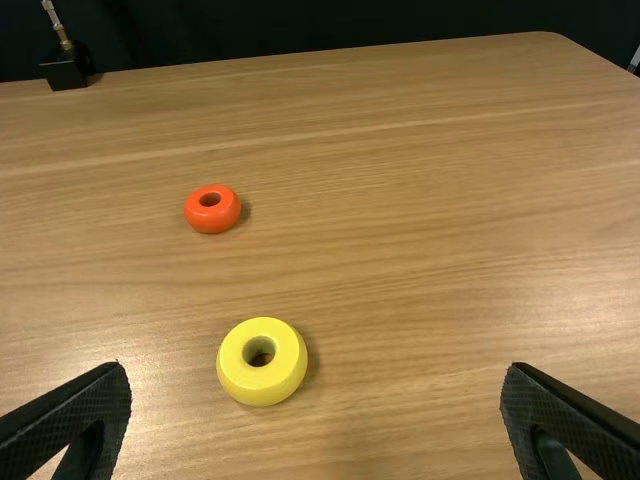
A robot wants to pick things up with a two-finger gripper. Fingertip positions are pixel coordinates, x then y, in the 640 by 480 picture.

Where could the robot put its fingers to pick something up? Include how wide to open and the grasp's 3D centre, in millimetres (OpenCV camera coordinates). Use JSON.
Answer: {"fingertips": [[173, 225], [254, 204]], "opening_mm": 65, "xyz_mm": [-79, -21, 310]}

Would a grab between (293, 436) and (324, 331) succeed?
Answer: No

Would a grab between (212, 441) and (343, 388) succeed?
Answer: No

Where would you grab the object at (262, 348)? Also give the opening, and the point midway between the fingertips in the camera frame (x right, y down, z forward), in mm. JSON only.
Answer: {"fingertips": [[201, 390], [324, 349]], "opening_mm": 71, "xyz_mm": [-27, 71, 215]}

